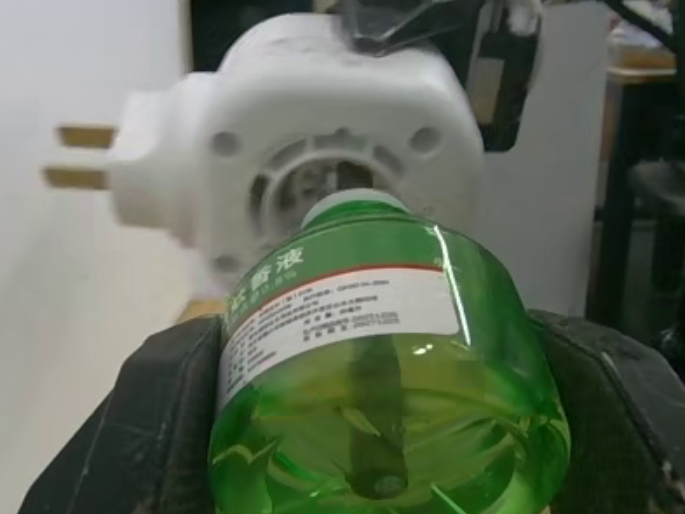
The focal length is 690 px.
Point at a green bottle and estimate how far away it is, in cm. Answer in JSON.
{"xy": [393, 429], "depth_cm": 7.5}
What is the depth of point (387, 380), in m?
0.071
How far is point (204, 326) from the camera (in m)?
0.087
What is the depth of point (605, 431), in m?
0.070
